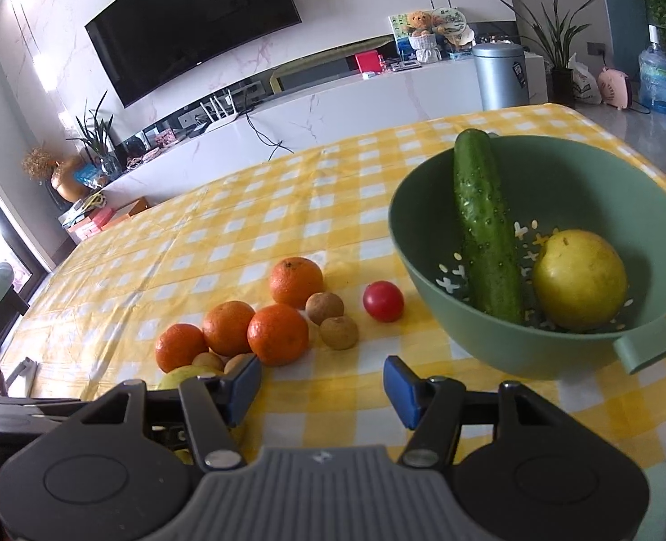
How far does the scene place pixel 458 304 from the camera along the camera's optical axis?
0.13m

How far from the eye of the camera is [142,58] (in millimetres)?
1467

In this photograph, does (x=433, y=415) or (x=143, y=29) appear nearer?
(x=433, y=415)

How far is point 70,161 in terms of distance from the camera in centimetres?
184.8

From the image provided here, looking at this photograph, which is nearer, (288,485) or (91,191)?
(288,485)

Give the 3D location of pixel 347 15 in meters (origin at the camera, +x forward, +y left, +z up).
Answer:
(1.445, -0.089, 1.383)

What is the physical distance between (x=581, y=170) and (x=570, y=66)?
194.2cm

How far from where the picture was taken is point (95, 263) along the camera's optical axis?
551 mm

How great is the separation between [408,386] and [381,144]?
0.46 m

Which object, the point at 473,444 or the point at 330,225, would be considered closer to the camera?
the point at 473,444

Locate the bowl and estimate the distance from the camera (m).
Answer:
(441, 294), 0.142 m

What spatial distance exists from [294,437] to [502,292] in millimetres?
155

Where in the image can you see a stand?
[22,378]

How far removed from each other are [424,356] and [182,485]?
0.19 m

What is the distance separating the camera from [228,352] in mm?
244

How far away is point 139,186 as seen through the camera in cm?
189.0

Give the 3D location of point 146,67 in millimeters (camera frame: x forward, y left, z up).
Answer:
(1513, 1094, 1228)

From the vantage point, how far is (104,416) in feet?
0.20

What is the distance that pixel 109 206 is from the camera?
6.509 ft
